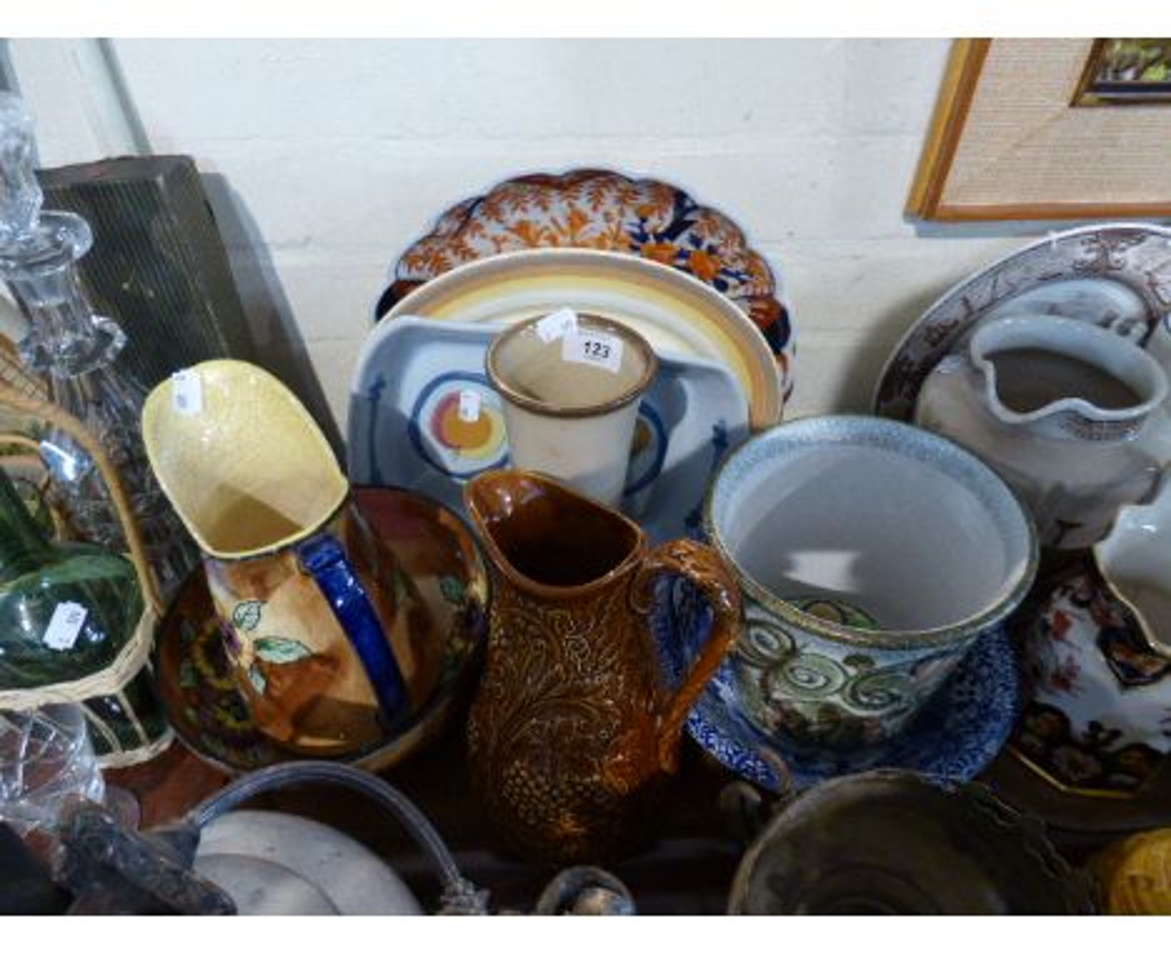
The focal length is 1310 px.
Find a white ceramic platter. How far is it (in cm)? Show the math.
Pixel: (459, 446)
Edge pixels: (354, 401), (734, 446)
Apparent size = √((734 − 354)² + (446 − 401)²) = 383 px
Real size ≈ 27.1 cm
Depth = focal length × real size ÷ apparent size = 1310 × 27.1 ÷ 383 = 92.7 cm
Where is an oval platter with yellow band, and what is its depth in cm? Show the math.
Pixel: (614, 299)
Edge pixels: (409, 294), (769, 349)
Apparent size = √((769 − 409)² + (349 − 294)²) = 364 px
Real size ≈ 24.7 cm
Depth = focal length × real size ÷ apparent size = 1310 × 24.7 ÷ 364 = 88.9 cm
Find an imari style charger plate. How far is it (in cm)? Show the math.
Pixel: (611, 231)
Edge pixels: (441, 216), (771, 271)
Apparent size = √((771 − 441)² + (271 − 216)²) = 335 px
Real size ≈ 23.2 cm
Depth = focal length × real size ÷ apparent size = 1310 × 23.2 ÷ 335 = 90.7 cm
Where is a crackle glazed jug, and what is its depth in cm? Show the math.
Pixel: (288, 561)
Edge pixels: (193, 366), (379, 737)
Apparent size = √((379 − 193)² + (737 − 366)²) = 415 px
Real size ≈ 24.7 cm
Depth = focal length × real size ÷ apparent size = 1310 × 24.7 ÷ 415 = 78.0 cm
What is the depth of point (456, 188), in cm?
91.2
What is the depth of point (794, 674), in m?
0.763
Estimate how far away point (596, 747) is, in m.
0.720
